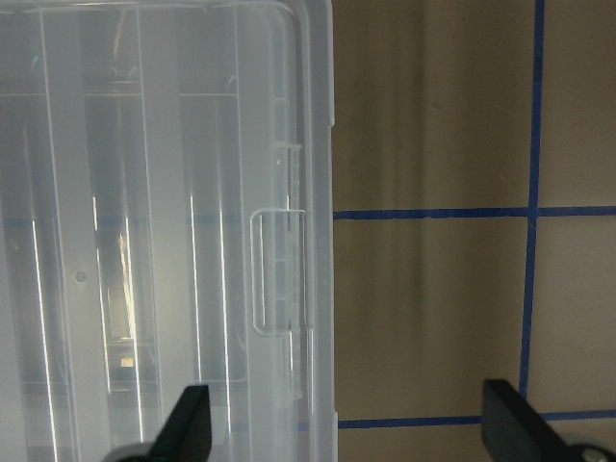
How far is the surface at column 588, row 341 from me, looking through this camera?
509 mm
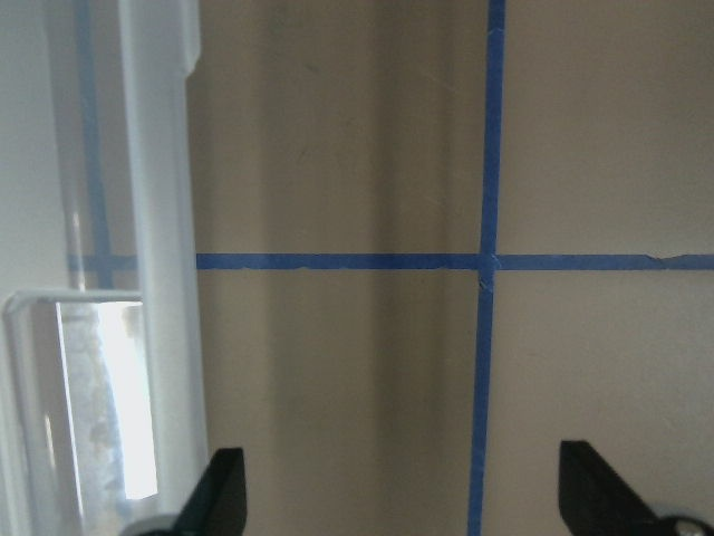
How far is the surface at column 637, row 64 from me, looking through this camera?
308 mm
